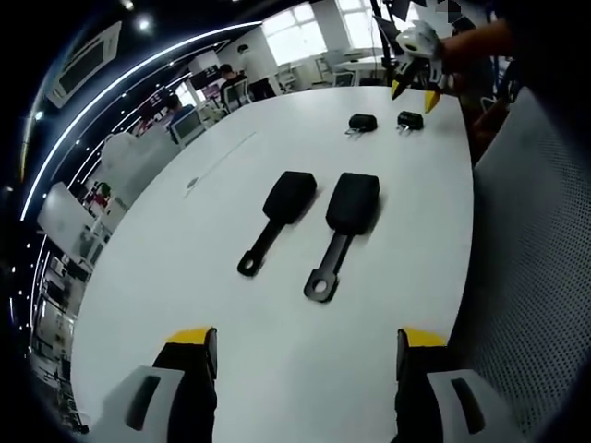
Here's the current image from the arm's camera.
How far off is the spot at pixel (434, 278) from the spot at pixel (286, 169)? [metres] Answer: Estimated: 0.292 m.
How far off is the spot at pixel (373, 170) from the spot at pixel (416, 180)? [metres] Answer: Estimated: 0.069 m.
How far off is the spot at pixel (215, 113) from the spot at pixel (421, 125)? [metres] Answer: Estimated: 3.025 m.
Say whether the spot at pixel (421, 125) sits closer to the lens than the spot at pixel (434, 278) does. Answer: no
Looking at this photo, what's the depth of the spot at pixel (215, 113)? [metres] Answer: The camera is 2.328 m from the spot at pixel (215, 113).
